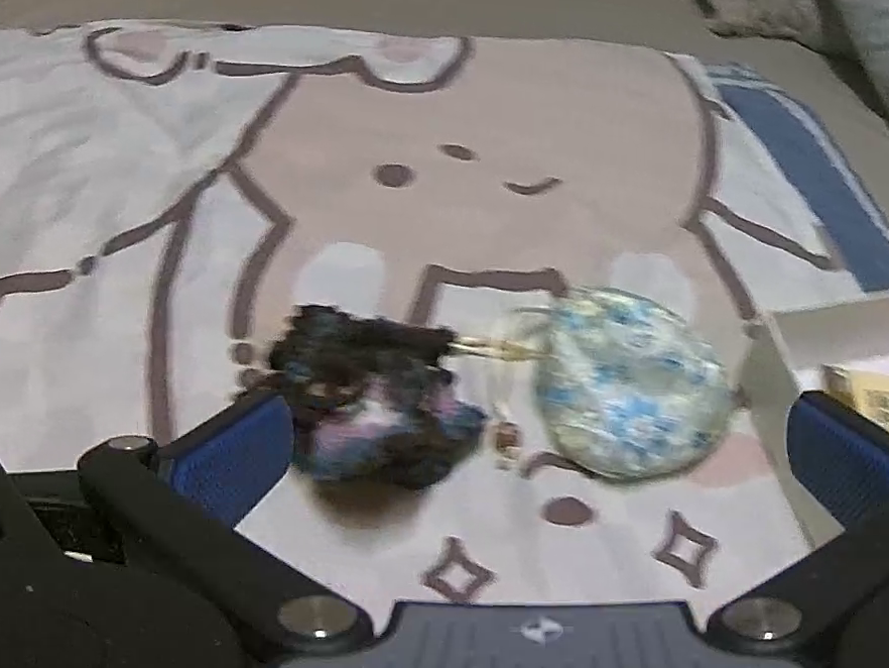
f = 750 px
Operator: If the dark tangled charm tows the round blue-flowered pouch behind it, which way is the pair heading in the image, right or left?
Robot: left
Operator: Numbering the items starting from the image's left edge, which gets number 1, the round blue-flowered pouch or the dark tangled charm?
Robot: the dark tangled charm
